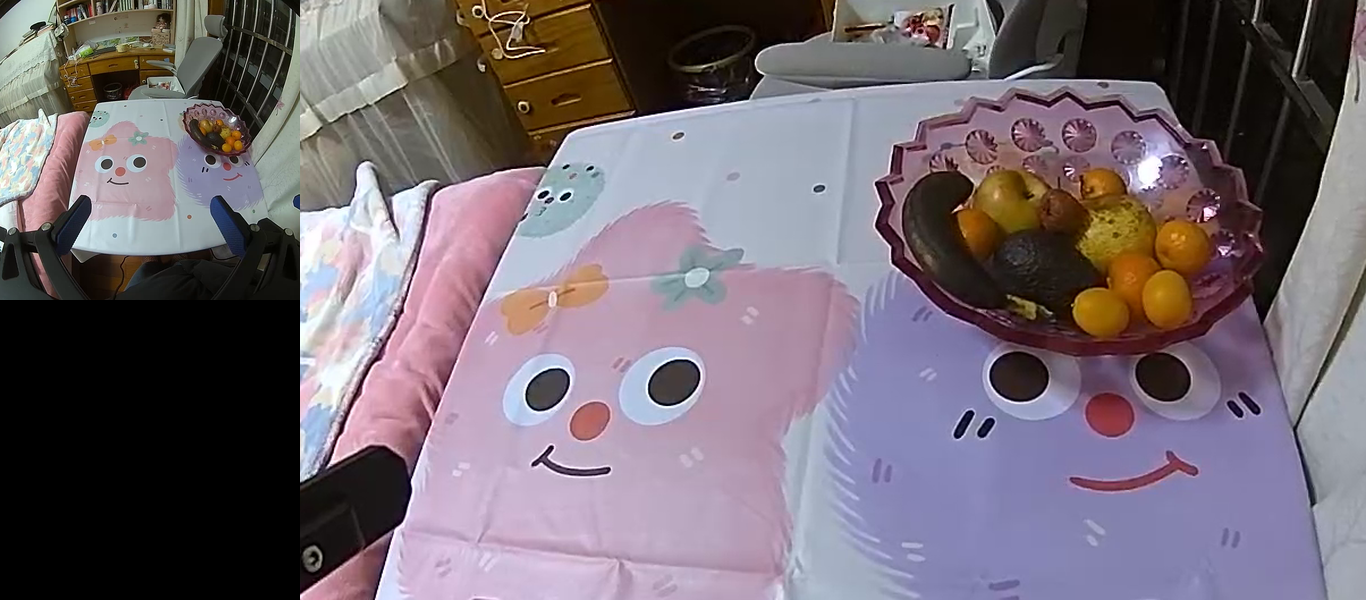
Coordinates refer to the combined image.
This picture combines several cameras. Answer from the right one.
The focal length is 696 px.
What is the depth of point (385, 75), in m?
1.300
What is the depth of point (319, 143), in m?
1.445
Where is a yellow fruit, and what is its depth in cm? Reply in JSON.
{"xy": [1119, 226], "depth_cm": 42.7}
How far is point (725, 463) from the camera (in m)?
0.459
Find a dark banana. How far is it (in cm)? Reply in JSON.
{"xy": [938, 231], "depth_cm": 42.5}
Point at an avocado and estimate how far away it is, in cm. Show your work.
Position in the image: (1042, 268)
Edge pixels: (1007, 236), (1073, 297)
Span in pixels = √((1073 - 1007)² + (297 - 236)²) = 90 px
True span ≈ 5.8 cm
Depth = focal length · true span / span in pixels = 696 · 5.8 / 90 = 44.9 cm
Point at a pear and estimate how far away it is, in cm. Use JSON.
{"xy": [1011, 198], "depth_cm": 45.3}
